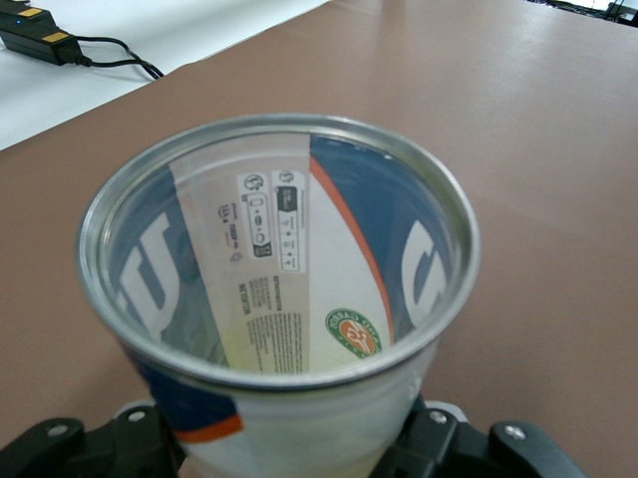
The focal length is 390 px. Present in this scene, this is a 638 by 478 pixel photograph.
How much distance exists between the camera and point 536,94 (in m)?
0.581

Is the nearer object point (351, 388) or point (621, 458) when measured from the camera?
point (351, 388)

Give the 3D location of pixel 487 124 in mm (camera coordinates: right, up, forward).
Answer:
(219, 157, 508)

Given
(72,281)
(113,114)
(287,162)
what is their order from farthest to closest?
(113,114) → (72,281) → (287,162)

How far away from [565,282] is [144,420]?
0.350 meters

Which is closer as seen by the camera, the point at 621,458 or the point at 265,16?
the point at 621,458

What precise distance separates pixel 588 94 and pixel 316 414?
0.712 metres

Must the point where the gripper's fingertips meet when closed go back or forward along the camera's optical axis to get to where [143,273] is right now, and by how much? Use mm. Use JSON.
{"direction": "back", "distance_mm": 38}

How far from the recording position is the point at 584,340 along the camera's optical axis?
29.9 centimetres

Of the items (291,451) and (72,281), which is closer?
(291,451)

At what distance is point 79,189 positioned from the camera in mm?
372

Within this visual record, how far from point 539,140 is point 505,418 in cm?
37.8

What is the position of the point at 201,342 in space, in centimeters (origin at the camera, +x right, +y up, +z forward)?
(-5.1, -4.2, 16.3)

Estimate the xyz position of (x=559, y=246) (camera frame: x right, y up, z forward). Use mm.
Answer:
(227, -3, 367)

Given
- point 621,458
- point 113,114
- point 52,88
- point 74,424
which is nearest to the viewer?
point 74,424

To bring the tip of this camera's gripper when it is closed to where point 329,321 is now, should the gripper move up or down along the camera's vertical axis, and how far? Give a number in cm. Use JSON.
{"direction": "up", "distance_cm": 2.6}

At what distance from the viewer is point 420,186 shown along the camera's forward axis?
130 mm

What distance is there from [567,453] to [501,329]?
0.293 ft

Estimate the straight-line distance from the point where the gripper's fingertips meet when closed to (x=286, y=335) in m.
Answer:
0.029

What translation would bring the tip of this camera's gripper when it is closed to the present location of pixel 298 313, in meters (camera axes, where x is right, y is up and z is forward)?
(-0.001, 0.030, 0.016)

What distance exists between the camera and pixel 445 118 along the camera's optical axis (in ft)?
1.680

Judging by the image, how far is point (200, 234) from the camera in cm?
14.8

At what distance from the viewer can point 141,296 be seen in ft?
0.409

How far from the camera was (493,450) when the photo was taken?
4.04 inches

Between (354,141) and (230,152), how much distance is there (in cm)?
4.5

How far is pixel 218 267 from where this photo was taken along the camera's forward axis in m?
0.158

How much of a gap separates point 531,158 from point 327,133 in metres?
0.413
